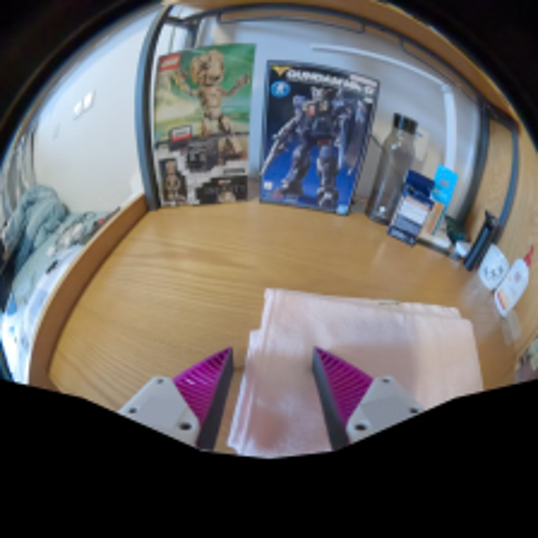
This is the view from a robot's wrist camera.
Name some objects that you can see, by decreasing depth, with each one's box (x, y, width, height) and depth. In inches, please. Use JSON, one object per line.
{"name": "dark blue small box", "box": [387, 171, 48, 74], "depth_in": 12.4}
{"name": "gray transparent bottle", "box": [365, 113, 53, 110], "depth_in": 12.4}
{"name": "blue Gundam model box", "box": [259, 60, 120, 154], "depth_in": 11.3}
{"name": "pink folded cloth", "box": [228, 291, 255, 168], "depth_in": 7.7}

